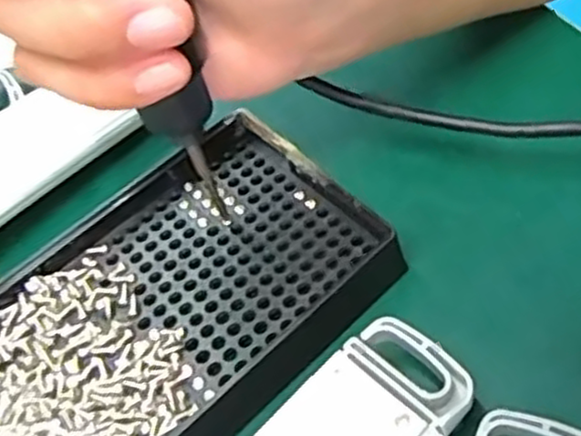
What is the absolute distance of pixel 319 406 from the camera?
20.3 cm

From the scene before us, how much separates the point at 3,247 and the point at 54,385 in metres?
0.076

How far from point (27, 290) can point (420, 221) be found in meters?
0.135

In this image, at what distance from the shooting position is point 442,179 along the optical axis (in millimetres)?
265

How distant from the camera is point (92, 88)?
0.626 ft

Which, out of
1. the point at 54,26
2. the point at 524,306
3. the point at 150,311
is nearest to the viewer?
the point at 54,26

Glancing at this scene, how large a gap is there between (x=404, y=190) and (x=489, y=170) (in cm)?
3.3

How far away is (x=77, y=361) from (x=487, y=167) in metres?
0.153

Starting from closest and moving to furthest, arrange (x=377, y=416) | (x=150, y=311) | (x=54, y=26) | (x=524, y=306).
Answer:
(x=54, y=26) → (x=377, y=416) → (x=524, y=306) → (x=150, y=311)

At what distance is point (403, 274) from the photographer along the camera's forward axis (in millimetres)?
247

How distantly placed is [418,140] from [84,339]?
13.6 cm

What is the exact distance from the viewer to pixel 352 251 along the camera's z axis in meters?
0.242

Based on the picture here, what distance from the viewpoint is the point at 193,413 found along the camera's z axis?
0.733 ft

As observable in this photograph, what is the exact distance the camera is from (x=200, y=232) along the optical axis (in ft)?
0.863

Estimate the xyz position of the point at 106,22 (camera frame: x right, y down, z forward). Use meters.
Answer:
(-0.041, -0.045, 0.174)

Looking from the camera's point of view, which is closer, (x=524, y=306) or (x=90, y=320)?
(x=524, y=306)

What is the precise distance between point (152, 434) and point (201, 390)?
0.017 meters

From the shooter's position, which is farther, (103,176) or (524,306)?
(103,176)

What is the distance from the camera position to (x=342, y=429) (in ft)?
0.651

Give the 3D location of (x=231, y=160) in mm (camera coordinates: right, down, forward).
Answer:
(-21, -22, 279)

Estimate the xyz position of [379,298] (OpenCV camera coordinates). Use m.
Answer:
(0.031, 0.028, 0.245)

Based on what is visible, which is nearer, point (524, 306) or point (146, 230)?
point (524, 306)

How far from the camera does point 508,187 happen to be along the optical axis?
25.4 cm
